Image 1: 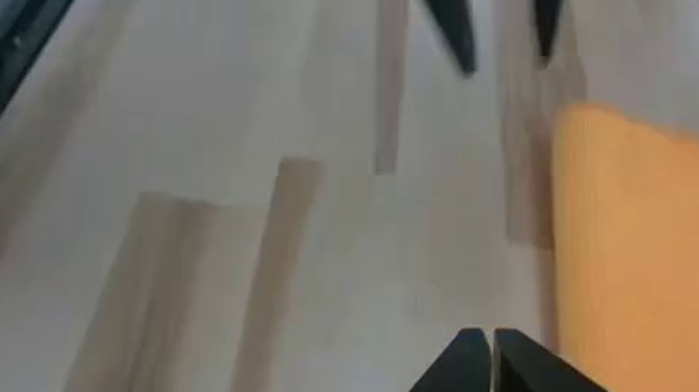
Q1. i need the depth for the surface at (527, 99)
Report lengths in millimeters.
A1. 277

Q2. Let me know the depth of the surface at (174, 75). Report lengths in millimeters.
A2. 258

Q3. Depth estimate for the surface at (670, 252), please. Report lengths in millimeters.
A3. 224

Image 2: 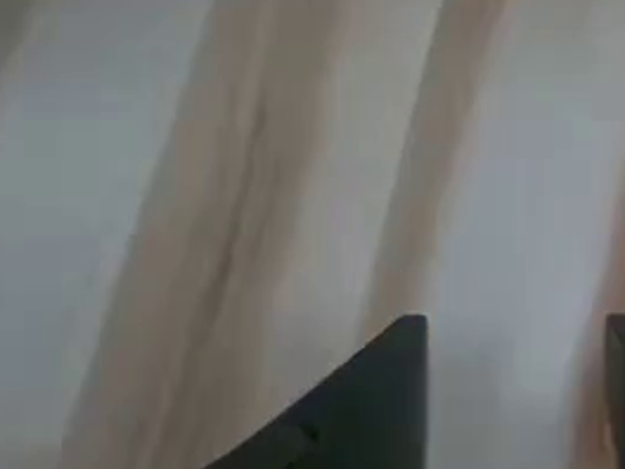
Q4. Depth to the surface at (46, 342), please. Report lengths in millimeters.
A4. 144

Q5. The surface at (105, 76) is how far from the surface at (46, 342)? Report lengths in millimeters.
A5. 50

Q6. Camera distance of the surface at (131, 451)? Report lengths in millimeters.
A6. 140

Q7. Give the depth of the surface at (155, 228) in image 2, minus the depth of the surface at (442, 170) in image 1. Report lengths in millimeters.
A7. -94

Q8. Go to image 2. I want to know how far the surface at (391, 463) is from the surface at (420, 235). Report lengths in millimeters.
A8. 60

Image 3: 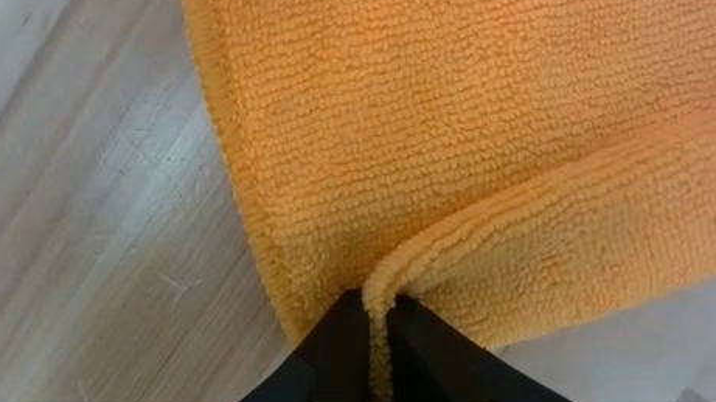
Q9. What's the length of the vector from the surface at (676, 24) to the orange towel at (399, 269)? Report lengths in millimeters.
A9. 75

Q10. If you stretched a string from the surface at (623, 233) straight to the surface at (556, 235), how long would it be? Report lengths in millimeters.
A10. 15

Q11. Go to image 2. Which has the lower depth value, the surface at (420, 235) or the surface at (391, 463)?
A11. surface at (391, 463)

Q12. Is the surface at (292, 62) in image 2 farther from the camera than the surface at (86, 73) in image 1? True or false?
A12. false

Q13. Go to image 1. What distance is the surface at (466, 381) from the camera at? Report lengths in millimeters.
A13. 78

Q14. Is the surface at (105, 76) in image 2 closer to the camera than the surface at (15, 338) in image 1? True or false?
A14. true

